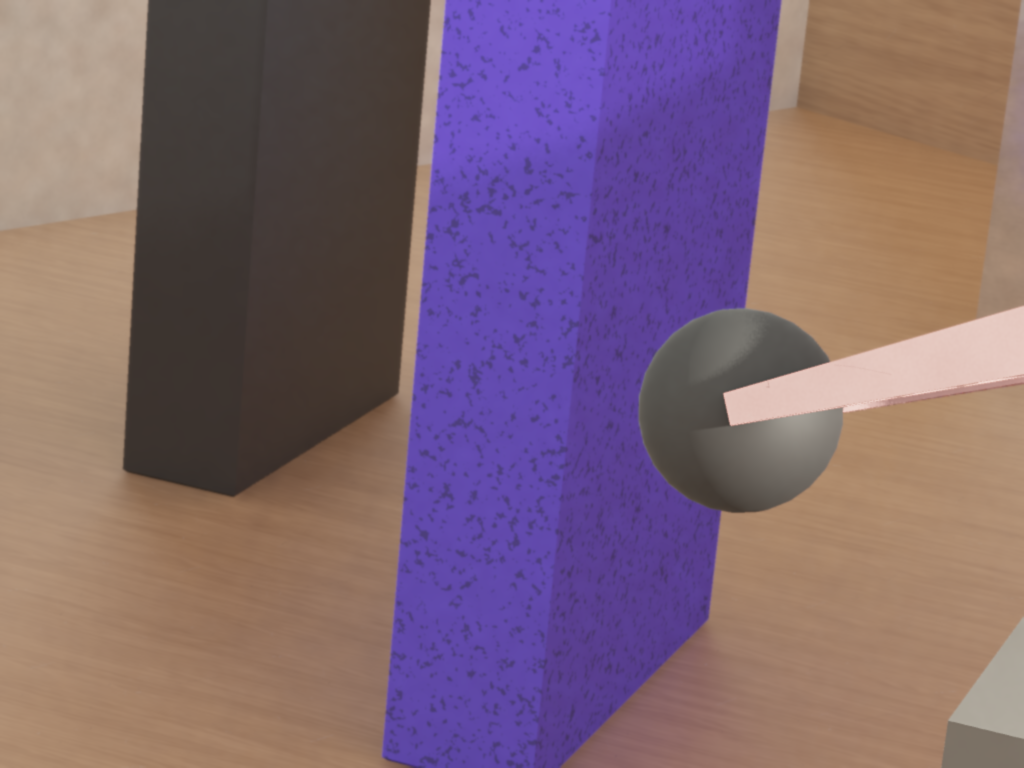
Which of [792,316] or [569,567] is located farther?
[792,316]

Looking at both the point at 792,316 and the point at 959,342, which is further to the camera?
the point at 792,316

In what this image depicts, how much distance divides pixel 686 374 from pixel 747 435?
0.020 meters

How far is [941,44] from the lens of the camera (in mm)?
5219

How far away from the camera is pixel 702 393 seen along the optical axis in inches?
27.38

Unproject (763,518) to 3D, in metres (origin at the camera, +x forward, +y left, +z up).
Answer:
(3.461, -0.280, -0.150)

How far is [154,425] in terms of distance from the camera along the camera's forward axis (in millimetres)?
3385

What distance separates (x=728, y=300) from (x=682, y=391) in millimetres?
2302

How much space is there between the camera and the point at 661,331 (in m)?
2.812

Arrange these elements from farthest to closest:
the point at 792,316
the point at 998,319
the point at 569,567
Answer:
the point at 792,316
the point at 569,567
the point at 998,319

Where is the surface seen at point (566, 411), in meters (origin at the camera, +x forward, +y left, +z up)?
(2.617, -0.046, -0.023)

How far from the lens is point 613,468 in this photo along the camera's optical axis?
2.761m

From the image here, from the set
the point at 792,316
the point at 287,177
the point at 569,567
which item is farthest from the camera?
the point at 792,316

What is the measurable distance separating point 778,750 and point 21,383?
3.924 ft

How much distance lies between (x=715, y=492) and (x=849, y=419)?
3142 mm

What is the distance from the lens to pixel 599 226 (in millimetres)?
2593

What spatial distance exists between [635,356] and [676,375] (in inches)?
80.93

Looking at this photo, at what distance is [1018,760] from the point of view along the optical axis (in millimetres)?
587

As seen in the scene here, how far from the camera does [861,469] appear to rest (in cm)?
364.9

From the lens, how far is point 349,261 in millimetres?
3531

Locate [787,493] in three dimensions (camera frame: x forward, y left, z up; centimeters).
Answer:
(70.6, -6.3, -2.5)

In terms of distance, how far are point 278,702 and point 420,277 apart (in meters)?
1.438

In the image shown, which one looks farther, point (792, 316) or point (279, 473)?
point (792, 316)
